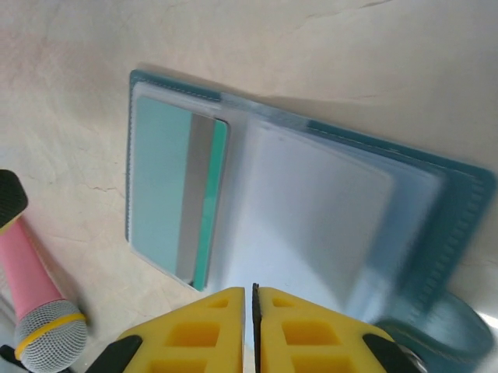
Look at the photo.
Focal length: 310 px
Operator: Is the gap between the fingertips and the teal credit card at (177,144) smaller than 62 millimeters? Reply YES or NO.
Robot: NO.
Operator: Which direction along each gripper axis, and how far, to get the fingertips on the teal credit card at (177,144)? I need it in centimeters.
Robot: Move 3.3 centimeters left, 2.8 centimeters up and 6.7 centimeters forward.
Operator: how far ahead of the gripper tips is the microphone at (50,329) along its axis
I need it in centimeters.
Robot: Still 9.7 centimeters.
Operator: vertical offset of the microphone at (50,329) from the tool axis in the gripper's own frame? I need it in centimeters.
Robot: In the end effector's frame, the vertical correction needed to align with the microphone at (50,329) is 13.5 centimeters down.
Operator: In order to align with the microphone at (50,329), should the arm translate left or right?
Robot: Left, judging by the image.
